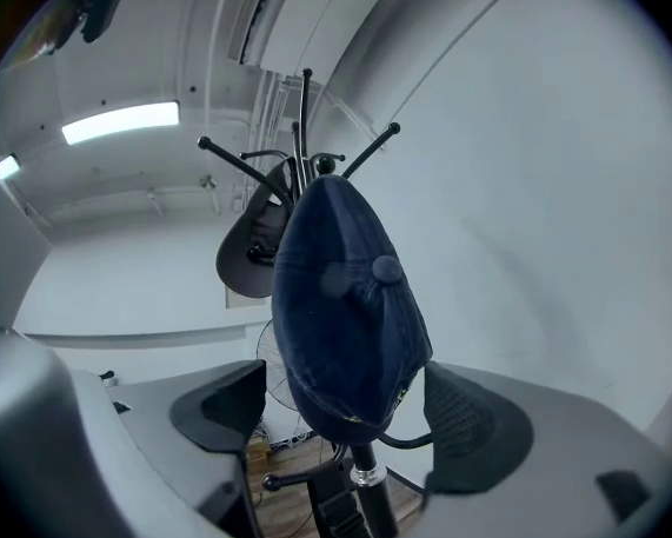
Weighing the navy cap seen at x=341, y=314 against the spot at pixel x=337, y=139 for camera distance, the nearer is the navy cap seen at x=341, y=314.
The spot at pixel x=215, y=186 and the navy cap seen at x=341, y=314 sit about 251.4cm from each other.
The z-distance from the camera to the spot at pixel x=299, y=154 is 35.5cm.
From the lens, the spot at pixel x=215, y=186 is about 184.2cm away.
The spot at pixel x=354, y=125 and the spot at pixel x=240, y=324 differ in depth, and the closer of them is the spot at pixel x=354, y=125.
